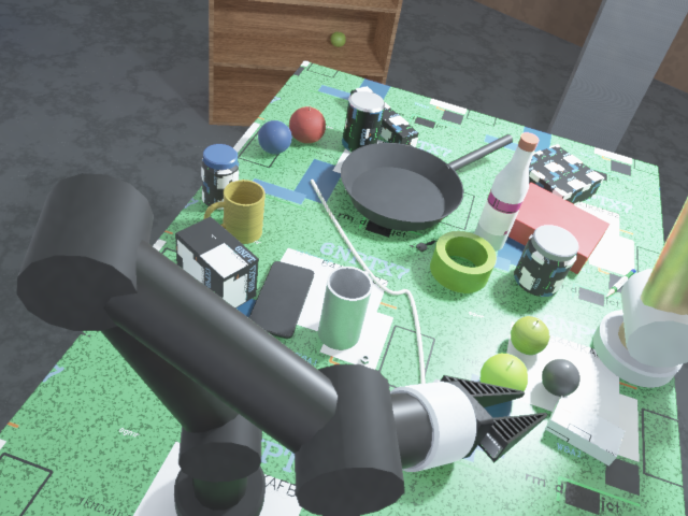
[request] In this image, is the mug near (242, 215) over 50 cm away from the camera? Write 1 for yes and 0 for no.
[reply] 1
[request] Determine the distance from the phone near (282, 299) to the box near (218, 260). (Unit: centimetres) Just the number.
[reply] 12.6
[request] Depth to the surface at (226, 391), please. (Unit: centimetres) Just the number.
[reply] 48.6
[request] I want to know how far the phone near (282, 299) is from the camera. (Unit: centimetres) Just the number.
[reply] 103.8
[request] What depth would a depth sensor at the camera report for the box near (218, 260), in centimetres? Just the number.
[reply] 97.0
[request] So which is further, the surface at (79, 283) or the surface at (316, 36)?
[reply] surface at (316, 36)
